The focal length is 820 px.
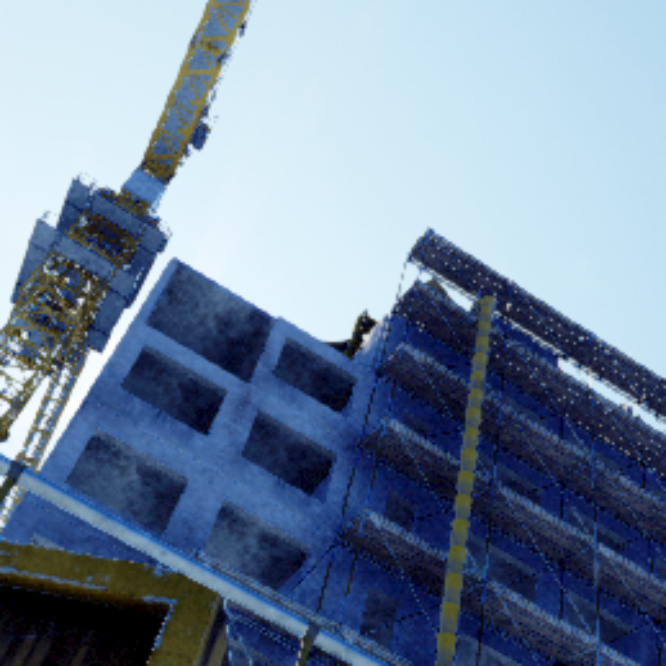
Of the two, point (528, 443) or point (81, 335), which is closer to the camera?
point (528, 443)

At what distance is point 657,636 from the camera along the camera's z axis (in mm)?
27887

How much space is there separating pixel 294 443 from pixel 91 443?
6.93 metres

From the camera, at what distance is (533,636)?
24052 mm

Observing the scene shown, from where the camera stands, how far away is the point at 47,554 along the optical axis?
83.5 inches

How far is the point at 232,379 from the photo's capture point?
25883 millimetres

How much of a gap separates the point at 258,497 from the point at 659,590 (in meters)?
14.1

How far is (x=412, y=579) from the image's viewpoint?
23674mm

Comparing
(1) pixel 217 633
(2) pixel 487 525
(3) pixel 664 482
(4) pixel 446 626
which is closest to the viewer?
(1) pixel 217 633

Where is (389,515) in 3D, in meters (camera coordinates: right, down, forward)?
(1.91, 6.23, 27.77)

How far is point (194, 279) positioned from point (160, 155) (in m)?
25.8

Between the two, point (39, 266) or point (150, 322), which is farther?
point (39, 266)

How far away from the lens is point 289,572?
955 inches

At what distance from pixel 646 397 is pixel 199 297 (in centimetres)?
2051

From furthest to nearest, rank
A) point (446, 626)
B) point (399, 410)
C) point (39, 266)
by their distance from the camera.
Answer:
point (39, 266), point (399, 410), point (446, 626)

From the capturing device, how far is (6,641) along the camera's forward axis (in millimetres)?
1955

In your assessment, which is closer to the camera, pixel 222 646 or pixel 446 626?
pixel 222 646

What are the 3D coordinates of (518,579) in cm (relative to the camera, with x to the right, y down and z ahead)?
(586, 790, 2620)

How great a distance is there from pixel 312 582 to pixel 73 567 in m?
20.7

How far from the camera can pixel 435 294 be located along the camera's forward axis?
32277mm

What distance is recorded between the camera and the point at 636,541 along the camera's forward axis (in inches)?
1241

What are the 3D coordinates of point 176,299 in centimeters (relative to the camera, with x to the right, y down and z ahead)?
(-556, -107, 2941)

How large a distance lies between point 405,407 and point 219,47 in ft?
90.2
